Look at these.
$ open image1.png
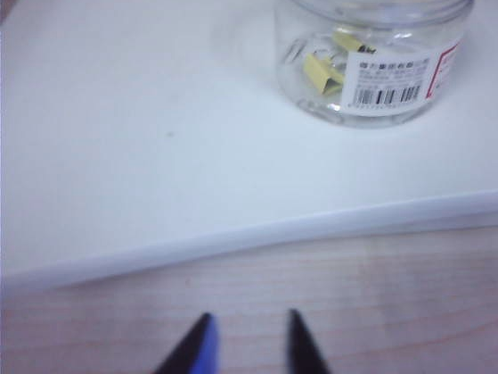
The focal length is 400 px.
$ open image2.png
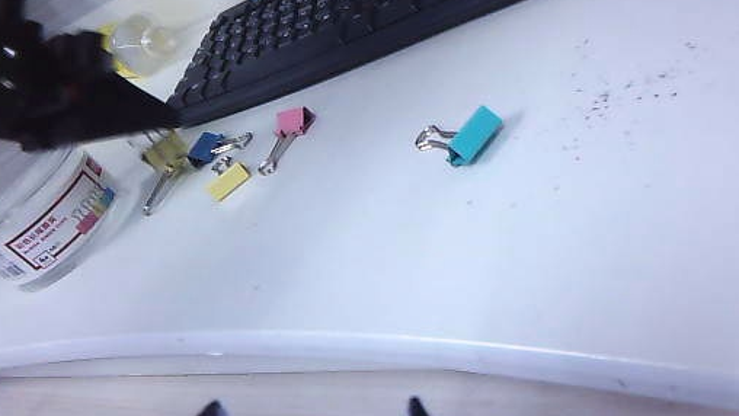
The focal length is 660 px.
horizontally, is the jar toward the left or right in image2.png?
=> Left
